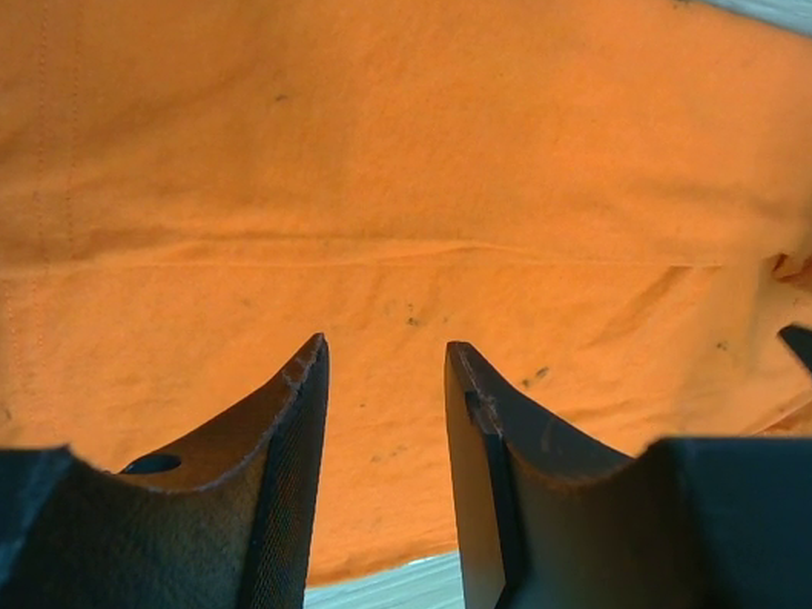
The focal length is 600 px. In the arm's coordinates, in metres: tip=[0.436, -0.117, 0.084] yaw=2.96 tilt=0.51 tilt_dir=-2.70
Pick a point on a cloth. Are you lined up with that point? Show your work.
Cloth: at (234, 128)
Going straight down, the gripper lands at: (309, 224)
Error right in the image ≈ -0.020 m
Error up in the image ≈ 0.036 m
Image right, in the arm's axes = (cos(yaw), sin(yaw)) = (cos(2.96), sin(2.96)) = (-0.984, 0.181)
Image up, in the arm's axes = (-sin(yaw), cos(yaw)) = (-0.181, -0.984)
Move = error right · image right + error up · image up = -0.020 · (-0.984, 0.181) + 0.036 · (-0.181, -0.984) = (0.013, -0.039) m
Goal = tip + move = (0.436, -0.117) + (0.013, -0.039) = (0.449, -0.156) m
Length of the move = √(0.013² + (-0.039)²) = 0.041 m
Lined up (within 0.02 m)? 0.041 ≥ 0.02, so no
